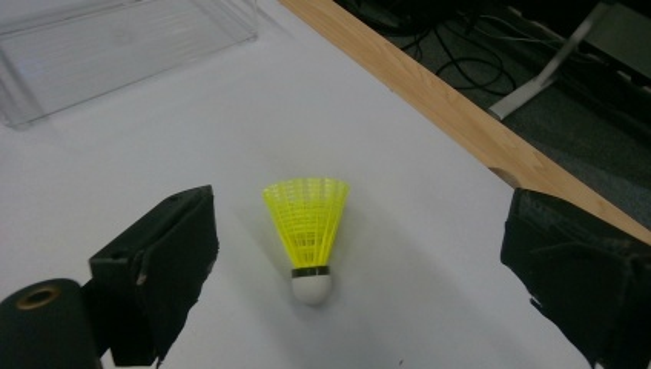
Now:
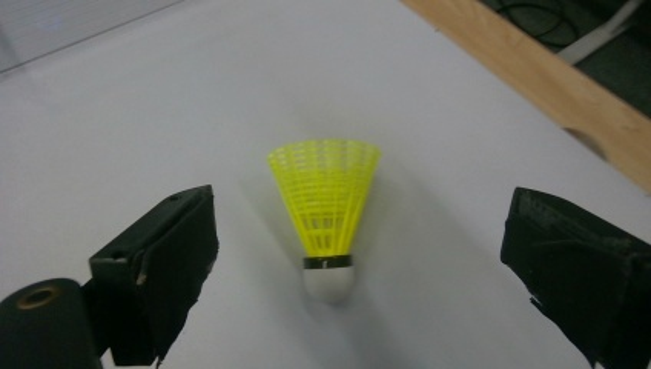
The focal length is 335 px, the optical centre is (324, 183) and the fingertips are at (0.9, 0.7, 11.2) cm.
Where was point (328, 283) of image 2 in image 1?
[312, 288]
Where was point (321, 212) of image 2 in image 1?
[306, 233]
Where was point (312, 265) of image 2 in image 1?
[299, 274]
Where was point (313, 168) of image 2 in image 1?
[300, 199]
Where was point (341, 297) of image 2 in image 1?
[322, 299]
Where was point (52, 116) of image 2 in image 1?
[73, 158]
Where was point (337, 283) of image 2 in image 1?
[319, 288]
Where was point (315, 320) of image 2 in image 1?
[301, 320]
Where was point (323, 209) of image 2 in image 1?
[307, 230]
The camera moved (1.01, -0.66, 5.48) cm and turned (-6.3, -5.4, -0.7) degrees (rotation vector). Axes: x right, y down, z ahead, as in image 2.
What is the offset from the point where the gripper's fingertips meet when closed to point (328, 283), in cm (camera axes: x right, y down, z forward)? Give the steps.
In image 1: (312, 288)
Lens distortion: small
Without the rotation = (312, 288) rotated by (6.3, 5.4, 0.7) degrees = (342, 249)
Disparity in y = 249 - 283 = -34 px
Pixels from centre = 249 - 183 = 66 px
Depth = (focal length * move down - pixels from centre * move ahead) / disparity = (335 * (-0.66) - 66 * 5.48) / (-34) = (-221.1 - 361.68) / (-34) = -582.78 / (-34) = 17.1 cm
Right of the camera = (x - centre x) * depth / focal length = (328 - 324) * 17.1 / 335 = 0.2 cm
Down from the camera = (y - centre y) * depth / focal length = (283 - 183) * 17.1 / 335 = 5.1 cm
Offset = (right, down, depth) - fingertips = (0.2, 5.1, 17.1) - (0.9, 0.7, 11.2) = (-0.7, 4.4, 5.9) cm
Would the fingertips close on that exact spot? no
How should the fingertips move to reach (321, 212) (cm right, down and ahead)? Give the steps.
In image 1: (306, 233)
Lens distortion: small
Without the rotation = (306, 233) rotated by (6.3, 5.4, 0.7) degrees = (337, 196)
Disparity in x = 337 - 321 = 16 px
Pixels from centre = 337 - 324 = 13 px
Depth = (focal length * move right - pixels from centre * move ahead) / disparity = (335 * 1.01 - 13 * 5.48) / 16 = (338.35 - 71.24) / 16 = 267.11 / 16 = 16.7 cm
Right of the camera = (x - centre x) * depth / focal length = (321 - 324) * 16.7 / 335 = -0.1 cm
Down from the camera = (y - centre y) * depth / focal length = (212 - 183) * 16.7 / 335 = 1.4 cm
Offset = (right, down, depth) - fingertips = (-0.1, 1.4, 16.7) - (0.9, 0.7, 11.2) = (-1.0, 0.7, 5.5) cm
Would the fingertips close on that exact spot? no
